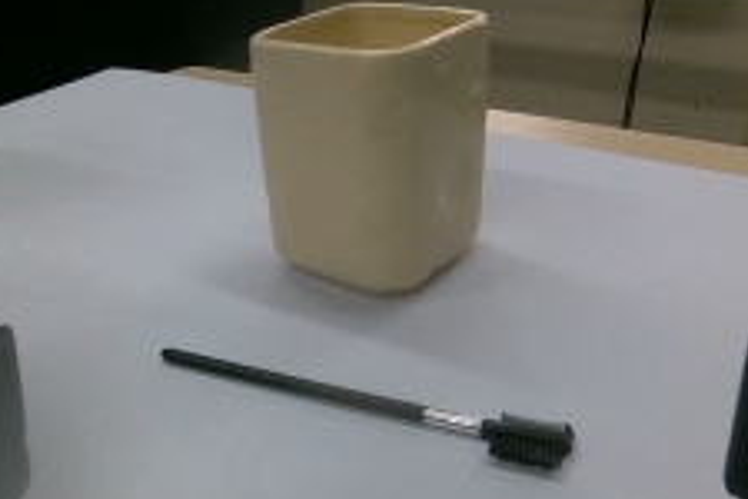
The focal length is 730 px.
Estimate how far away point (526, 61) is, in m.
1.53
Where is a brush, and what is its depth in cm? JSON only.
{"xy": [354, 394], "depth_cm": 26.8}
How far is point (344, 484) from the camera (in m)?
0.23
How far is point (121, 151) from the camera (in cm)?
52.4
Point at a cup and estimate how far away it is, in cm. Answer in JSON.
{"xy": [370, 154], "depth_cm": 28.3}
